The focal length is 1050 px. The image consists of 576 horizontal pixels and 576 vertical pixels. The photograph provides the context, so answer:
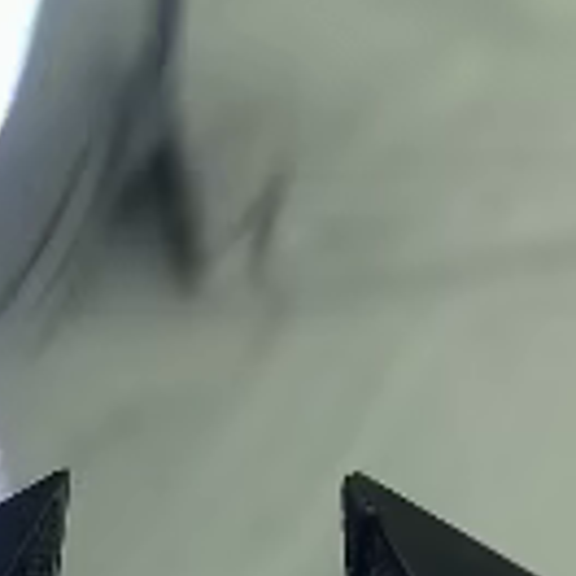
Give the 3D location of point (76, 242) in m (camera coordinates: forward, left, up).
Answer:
(0.251, 0.051, 0.011)

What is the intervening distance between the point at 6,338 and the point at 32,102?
0.191ft

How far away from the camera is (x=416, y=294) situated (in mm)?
320

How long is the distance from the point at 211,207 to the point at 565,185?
12.4cm

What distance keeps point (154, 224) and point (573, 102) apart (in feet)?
0.454

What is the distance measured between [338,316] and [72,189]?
95mm

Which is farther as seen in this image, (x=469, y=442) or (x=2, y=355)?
(x=469, y=442)

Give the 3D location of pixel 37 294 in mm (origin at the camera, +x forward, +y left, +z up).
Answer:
(251, 61, -2)

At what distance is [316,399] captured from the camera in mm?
316

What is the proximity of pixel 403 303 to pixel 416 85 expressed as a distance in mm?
67

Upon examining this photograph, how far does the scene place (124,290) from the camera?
26.5 cm

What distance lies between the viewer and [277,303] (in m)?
0.293

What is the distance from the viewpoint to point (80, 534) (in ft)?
0.952

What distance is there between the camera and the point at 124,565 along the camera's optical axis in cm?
30.6

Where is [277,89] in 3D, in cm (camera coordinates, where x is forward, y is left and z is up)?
(26.5, 0.3, 5.0)

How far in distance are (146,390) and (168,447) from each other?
0.021 metres

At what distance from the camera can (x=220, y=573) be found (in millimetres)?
329

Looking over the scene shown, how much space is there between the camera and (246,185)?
272 millimetres

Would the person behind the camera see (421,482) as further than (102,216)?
Yes

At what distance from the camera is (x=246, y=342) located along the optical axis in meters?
0.294
